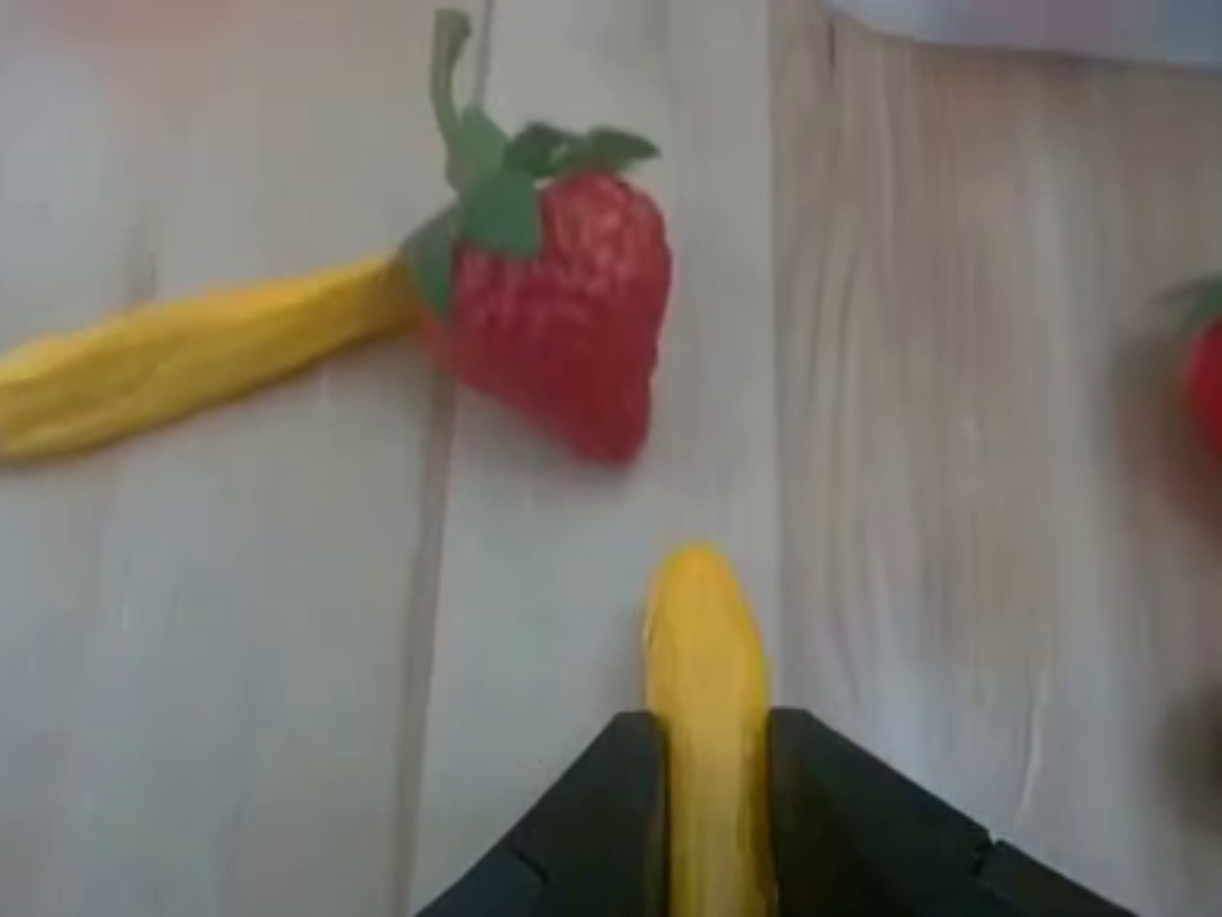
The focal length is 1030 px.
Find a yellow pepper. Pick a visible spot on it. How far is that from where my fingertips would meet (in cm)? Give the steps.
Where the fingertips would meet: pixel (715, 746), depth ~ 10.9 cm
Yellow pepper: pixel (96, 382), depth ~ 12.9 cm
Ahead = object depth - fingertip depth = 12.9 - 10.9 = 2.0 cm
Right of the fingertips ~ -7.6 cm
Down from the fingertips ~ -4.2 cm
Straight-line distance = sqrt(ahead**2 + right**2 + down**2) = sqrt(2.0**2 + (-7.6)**2 + (-4.2)**2) = 8.9 cm
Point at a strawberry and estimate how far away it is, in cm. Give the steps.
Pixel: (536, 263)
Edge pixels: (430, 221), (670, 257)
Size in pixels = sqrt((670 - 430)**2 + (257 - 221)**2) = 243 px
Physical size ~ 2.8 cm
Depth = focal length * physical size / size in pixels = 1030 * 2.8 / 243 = 11.9 cm
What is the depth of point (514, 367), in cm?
12.3
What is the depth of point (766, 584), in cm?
13.3
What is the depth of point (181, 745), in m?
0.123
